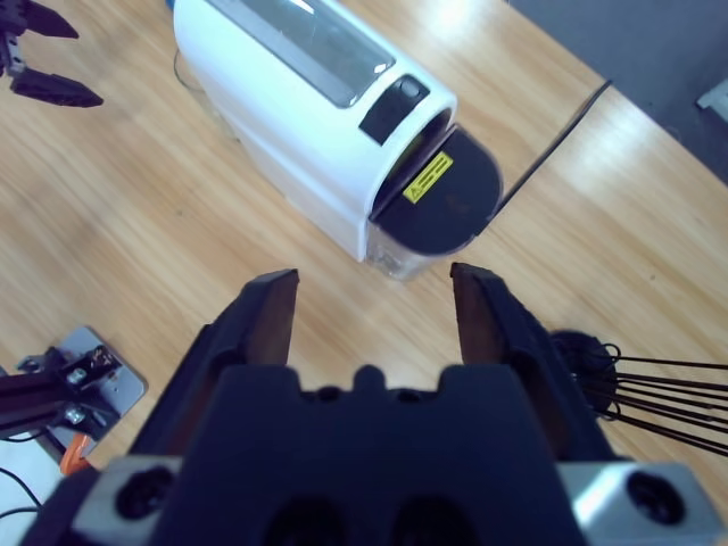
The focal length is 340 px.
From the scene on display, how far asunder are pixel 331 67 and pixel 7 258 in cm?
47.2

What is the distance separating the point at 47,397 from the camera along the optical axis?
1.035 feet

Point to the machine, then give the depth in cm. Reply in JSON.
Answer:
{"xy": [308, 114], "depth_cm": 21.4}

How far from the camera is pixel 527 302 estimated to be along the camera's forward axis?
0.418 meters

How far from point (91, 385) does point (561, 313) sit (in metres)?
0.542

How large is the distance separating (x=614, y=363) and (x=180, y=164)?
586 mm

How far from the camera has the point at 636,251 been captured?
431 millimetres

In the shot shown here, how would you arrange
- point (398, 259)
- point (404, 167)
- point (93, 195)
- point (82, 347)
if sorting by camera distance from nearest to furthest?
point (404, 167)
point (398, 259)
point (82, 347)
point (93, 195)

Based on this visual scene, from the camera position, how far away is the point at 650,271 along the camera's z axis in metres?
0.429

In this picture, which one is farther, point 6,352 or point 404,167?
point 6,352

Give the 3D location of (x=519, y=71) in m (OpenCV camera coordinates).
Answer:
(0.199, -0.296, 0.456)

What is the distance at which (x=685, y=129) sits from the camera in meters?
1.281

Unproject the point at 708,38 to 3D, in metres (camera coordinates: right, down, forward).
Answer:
(1.434, -1.073, 1.342)

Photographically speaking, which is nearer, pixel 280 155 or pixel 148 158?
pixel 280 155

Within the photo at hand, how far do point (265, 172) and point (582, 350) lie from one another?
431mm

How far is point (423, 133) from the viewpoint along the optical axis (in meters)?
0.260

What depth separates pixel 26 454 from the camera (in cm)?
37.1

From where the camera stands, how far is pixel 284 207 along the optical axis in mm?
420
